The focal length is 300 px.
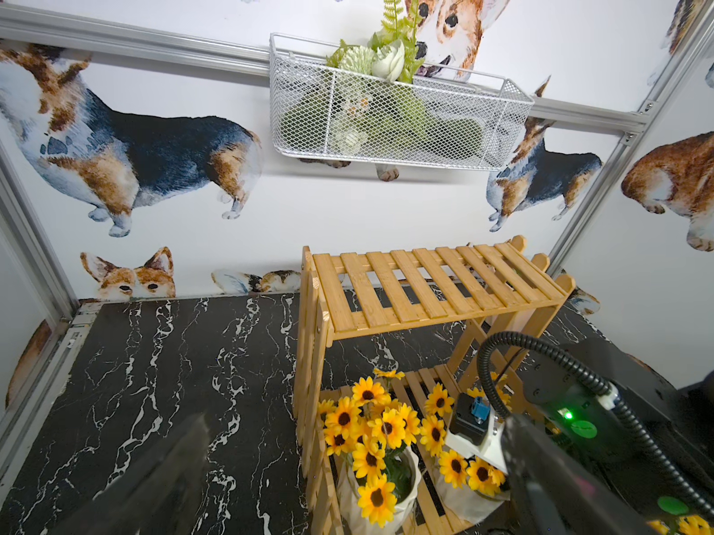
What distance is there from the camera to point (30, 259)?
482mm

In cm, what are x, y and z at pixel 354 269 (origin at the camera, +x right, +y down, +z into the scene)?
(-0.3, 0.1, 31.1)

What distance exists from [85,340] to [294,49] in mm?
561

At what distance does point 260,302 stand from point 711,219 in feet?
3.060

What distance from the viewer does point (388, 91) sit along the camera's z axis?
38.7 cm

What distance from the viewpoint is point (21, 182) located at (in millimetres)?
446

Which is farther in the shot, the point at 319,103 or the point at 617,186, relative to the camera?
the point at 617,186

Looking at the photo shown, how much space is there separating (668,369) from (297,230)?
2.871ft

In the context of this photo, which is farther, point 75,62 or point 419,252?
point 75,62

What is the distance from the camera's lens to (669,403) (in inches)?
8.07

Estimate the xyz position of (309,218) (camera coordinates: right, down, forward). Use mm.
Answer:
(-100, -95, 614)

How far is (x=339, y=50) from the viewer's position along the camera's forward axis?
411 millimetres

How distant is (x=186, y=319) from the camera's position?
57.4 centimetres

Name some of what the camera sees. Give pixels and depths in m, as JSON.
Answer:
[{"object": "sunflower pot", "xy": [462, 503], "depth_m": 0.369}]

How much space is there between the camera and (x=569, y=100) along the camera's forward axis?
24.38 inches

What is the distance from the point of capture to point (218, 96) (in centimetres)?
45.3

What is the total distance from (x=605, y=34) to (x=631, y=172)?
12.63 inches
